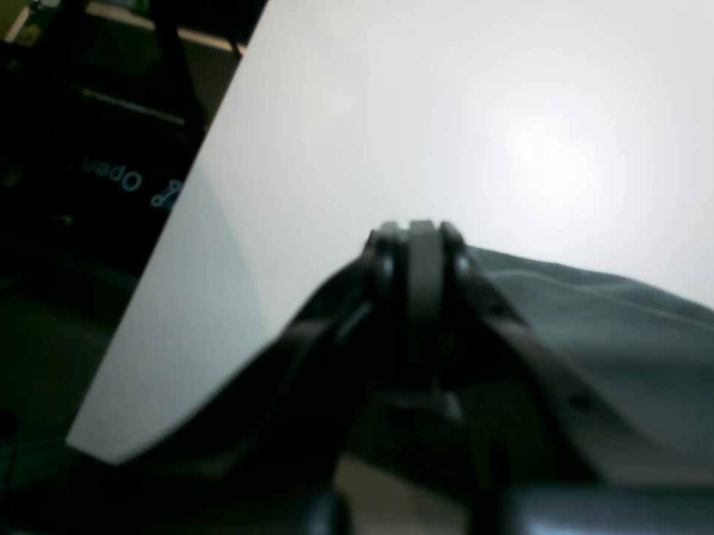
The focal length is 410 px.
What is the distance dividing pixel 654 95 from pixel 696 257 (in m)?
0.111

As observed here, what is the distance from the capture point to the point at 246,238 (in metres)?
0.285

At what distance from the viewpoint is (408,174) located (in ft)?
0.882

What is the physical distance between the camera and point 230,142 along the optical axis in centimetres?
30.7

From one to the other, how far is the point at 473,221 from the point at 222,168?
18.1 centimetres

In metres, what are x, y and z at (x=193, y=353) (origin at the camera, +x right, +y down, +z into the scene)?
(-0.104, 0.055, 0.274)

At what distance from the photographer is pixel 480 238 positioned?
246 mm

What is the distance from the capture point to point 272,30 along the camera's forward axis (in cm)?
32.3

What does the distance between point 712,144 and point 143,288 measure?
0.382 metres

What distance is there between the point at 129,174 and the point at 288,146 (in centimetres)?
65.2

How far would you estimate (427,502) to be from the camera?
0.204m

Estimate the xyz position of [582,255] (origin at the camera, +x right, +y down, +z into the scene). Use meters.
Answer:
(0.136, -0.008, 0.229)

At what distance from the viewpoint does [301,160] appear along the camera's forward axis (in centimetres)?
29.0

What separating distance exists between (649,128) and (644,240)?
0.251ft

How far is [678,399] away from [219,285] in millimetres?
274

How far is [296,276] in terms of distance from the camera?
0.270m

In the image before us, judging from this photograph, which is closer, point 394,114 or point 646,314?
point 646,314

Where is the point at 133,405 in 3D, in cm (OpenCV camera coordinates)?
(-14.0, 8.8, 27.5)

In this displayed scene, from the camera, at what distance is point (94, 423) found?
0.912ft

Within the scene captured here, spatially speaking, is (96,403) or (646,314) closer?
(646,314)
